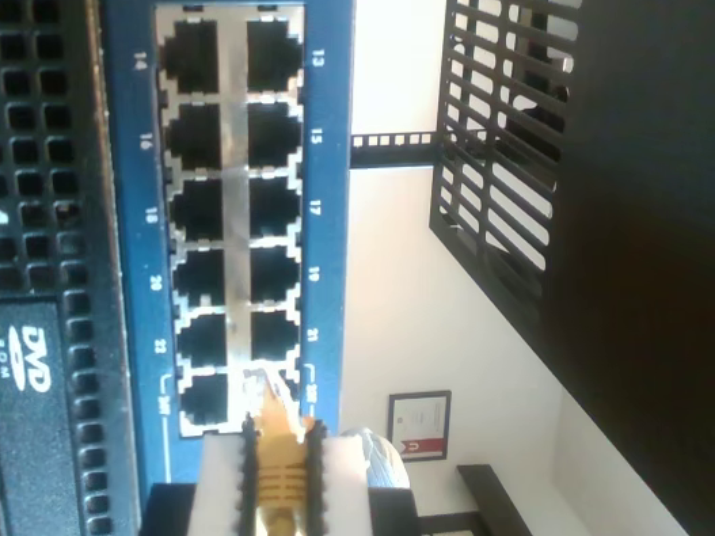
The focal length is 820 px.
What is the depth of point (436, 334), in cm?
437.6
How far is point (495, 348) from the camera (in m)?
4.466
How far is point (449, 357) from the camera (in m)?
4.464
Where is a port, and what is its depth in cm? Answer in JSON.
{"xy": [273, 50], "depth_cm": 14.6}
